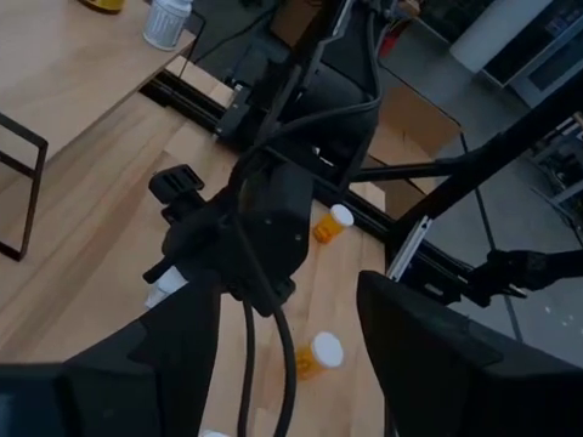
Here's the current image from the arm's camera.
Operator: Give the depth of pixel (x=498, y=95) relative to the camera. (in centimetres) Return JSON.
Robot: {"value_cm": 585}
Operator: Give the depth of pixel (x=213, y=319) relative to the camera. (in centimetres) Return JSON.
Robot: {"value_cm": 10}
Operator: Give the depth of pixel (x=290, y=129) relative to the camera. (in centimetres) Return JSON.
Robot: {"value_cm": 29}
Operator: Give the depth of pixel (x=575, y=345) relative to the camera. (in centimetres) Return JSON.
Robot: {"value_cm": 325}
Operator: Give the depth of pixel (x=569, y=166) relative to the camera. (in centimetres) Return JSON.
Robot: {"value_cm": 543}
Operator: Give the depth of pixel (x=338, y=155) relative to the camera. (in centimetres) Return JSON.
Robot: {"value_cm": 31}
Operator: the depth at pixel (x=536, y=243)? (in centimetres) Return JSON.
Robot: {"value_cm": 408}
Operator: How distant is pixel (x=536, y=243) from pixel (x=575, y=345)? (in centimetres) Return JSON.
Robot: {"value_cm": 114}
